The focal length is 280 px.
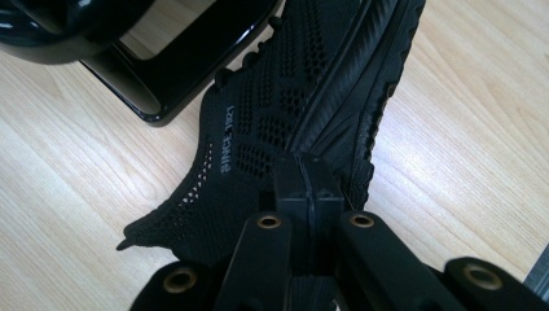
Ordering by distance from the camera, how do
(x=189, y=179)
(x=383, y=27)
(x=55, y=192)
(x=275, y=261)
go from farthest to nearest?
(x=55, y=192)
(x=189, y=179)
(x=383, y=27)
(x=275, y=261)

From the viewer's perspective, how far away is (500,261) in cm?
19.8

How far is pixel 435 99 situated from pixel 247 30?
0.506 ft

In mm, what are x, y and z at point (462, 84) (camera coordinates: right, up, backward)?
(149, 56, -221)

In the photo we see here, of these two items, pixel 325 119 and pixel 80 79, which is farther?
pixel 80 79

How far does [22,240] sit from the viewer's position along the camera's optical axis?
0.616 feet

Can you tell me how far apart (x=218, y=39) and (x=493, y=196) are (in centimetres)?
23.5

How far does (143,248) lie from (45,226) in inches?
2.68

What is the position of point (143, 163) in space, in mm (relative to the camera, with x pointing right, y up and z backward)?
(-93, -6, -200)

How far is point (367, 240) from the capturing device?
0.06 m

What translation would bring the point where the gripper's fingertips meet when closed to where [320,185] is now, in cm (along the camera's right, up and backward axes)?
(0.5, -0.2, 3.0)

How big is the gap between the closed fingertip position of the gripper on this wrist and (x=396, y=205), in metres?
0.12

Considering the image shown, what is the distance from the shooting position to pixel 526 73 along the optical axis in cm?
22.5

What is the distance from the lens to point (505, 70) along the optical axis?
0.22 metres

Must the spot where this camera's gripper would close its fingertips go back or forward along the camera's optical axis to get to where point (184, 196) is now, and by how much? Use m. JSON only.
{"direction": "forward", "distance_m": 0.040}

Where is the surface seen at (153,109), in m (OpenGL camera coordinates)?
(-0.082, 0.031, -0.190)

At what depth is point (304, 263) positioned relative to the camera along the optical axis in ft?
0.26

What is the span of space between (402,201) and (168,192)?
0.546ft

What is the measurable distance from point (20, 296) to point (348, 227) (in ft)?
0.74

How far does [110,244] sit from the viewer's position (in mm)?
189

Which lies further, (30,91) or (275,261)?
(30,91)

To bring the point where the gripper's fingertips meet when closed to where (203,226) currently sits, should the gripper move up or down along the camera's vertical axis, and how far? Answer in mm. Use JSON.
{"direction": "down", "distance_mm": 31}

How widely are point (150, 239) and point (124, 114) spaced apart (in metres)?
0.10

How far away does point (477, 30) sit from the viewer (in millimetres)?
230

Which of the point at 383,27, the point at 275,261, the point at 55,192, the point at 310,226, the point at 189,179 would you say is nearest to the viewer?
the point at 275,261

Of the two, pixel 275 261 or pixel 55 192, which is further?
pixel 55 192

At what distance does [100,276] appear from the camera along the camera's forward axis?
185 mm
